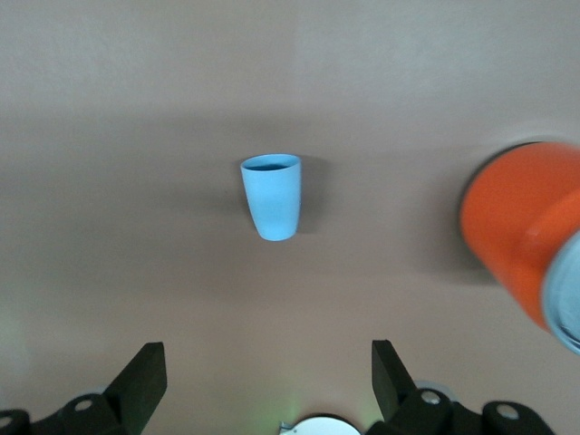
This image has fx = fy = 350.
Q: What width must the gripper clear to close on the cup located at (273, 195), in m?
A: 0.071 m
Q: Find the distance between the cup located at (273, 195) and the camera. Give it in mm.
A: 440 mm
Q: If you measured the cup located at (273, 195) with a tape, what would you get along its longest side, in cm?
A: 11.8 cm
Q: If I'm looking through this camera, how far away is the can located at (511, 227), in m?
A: 0.355 m
